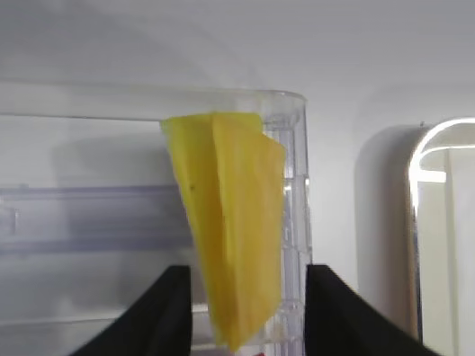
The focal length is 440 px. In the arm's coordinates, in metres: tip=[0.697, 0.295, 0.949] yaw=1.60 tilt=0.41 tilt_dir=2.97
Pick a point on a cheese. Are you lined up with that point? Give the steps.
Cheese: pixel (228, 220)
Where the gripper would land: (238, 275)
Offset right in the picture ≈ -0.003 m
Offset up in the picture ≈ 0.020 m
Picture right, in the arm's axes = (cos(yaw), sin(yaw)) = (cos(1.60), sin(1.60)) = (-0.029, 1.000)
Picture up, in the arm's axes = (-sin(yaw), cos(yaw)) = (-1.000, -0.029)
Move = offset right × picture right + offset up × picture up = -0.003 × (-0.029, 1.000) + 0.020 × (-1.000, -0.029) = (-0.020, -0.004) m
New position = tip + move = (0.697, 0.295) + (-0.020, -0.004) = (0.677, 0.291) m
Length of the move = √((-0.020)² + (-0.004)²) = 0.02040 m
Lined up (within 0.02 m)? 0.02040 ≥ 0.02, so no
